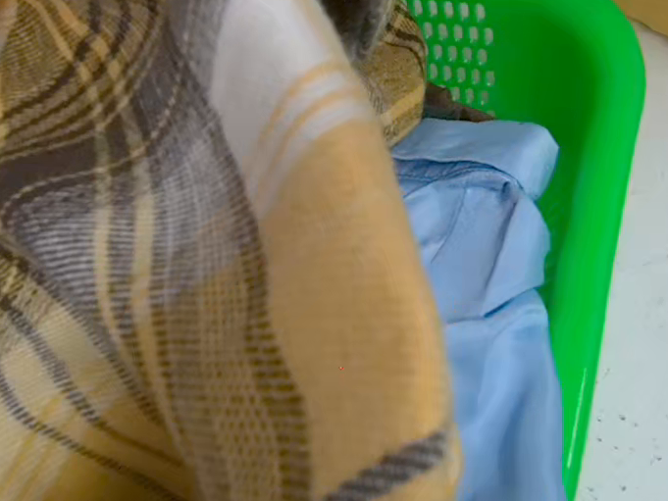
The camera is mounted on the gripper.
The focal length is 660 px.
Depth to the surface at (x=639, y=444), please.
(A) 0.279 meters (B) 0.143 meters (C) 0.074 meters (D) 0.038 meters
A
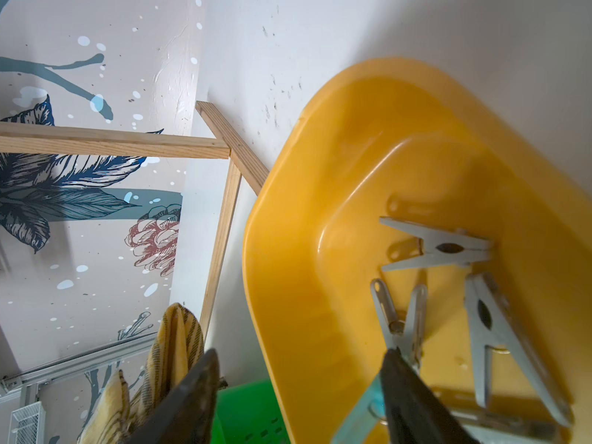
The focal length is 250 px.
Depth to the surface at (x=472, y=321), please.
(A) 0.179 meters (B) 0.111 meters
B
